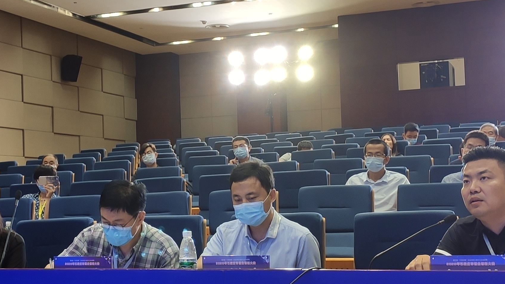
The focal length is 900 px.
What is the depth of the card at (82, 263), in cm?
332.8
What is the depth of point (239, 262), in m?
3.123
